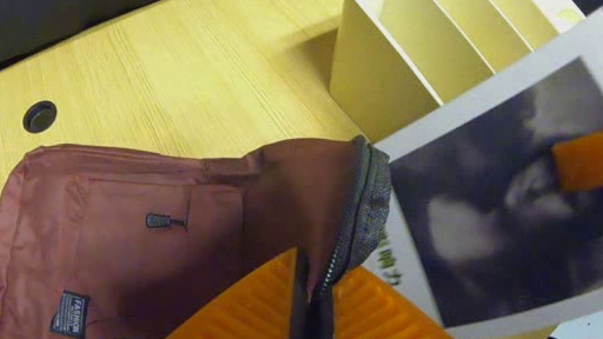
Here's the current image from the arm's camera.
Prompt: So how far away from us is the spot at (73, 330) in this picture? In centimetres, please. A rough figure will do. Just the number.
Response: 25

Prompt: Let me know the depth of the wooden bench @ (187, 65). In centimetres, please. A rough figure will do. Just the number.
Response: 50

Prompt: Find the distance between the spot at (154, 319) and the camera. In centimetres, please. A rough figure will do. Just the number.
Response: 28

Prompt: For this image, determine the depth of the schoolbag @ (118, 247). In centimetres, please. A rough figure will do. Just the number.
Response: 30

